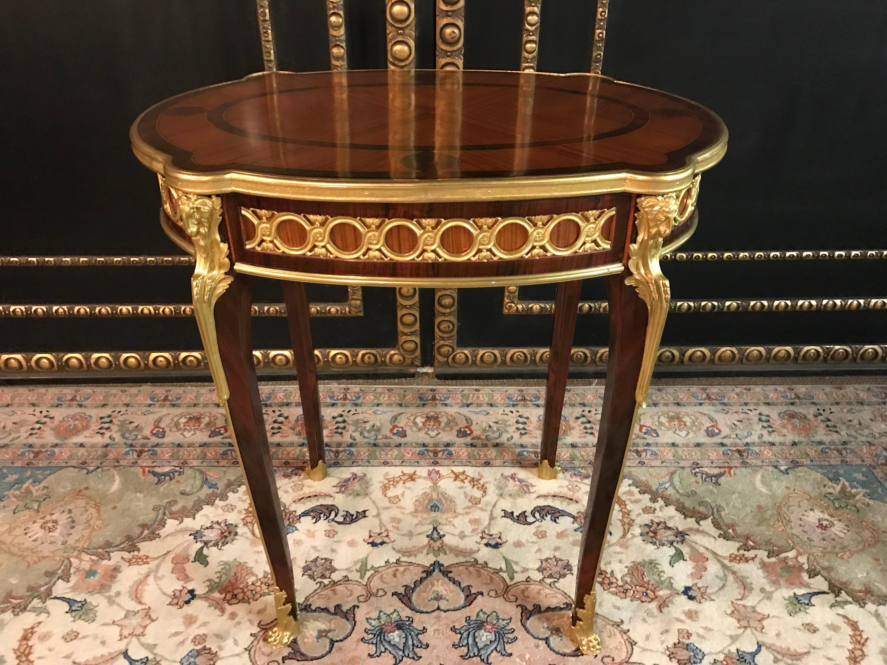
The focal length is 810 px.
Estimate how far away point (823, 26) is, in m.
1.54
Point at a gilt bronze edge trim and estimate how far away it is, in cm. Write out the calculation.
Position in the image: (427, 187)
Edge pixels: (139, 160), (711, 165)
Size in the image = sqrt((711 - 139)^2 + (165 - 160)^2) = 572 px
True size: about 62.5 cm
Depth = focal length * true size / size in the image = 810 * 62.5 / 572 = 88.5 cm
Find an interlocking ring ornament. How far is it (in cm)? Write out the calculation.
Position in the image: (429, 237)
Edge pixels: (254, 237), (607, 239)
Size in the image = sqrt((607 - 254)^2 + (239 - 237)^2) = 353 px
True size: about 40.3 cm
Depth = focal length * true size / size in the image = 810 * 40.3 / 353 = 92.5 cm
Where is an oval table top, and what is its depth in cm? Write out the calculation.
Position in the image: (427, 136)
Edge pixels: (130, 136), (725, 136)
Size in the image = 725 - 130 = 595 px
True size: about 74.9 cm
Depth = focal length * true size / size in the image = 810 * 74.9 / 595 = 102.0 cm
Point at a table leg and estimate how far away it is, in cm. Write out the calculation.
Position in the image: (622, 392)
Edge pixels: (579, 647), (657, 197)
Size in the image = sqrt((657 - 579)^2 + (647 - 197)^2) = 457 px
True size: about 57.7 cm
Depth = focal length * true size / size in the image = 810 * 57.7 / 457 = 102.3 cm
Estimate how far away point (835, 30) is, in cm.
154.9
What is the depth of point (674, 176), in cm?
90.8
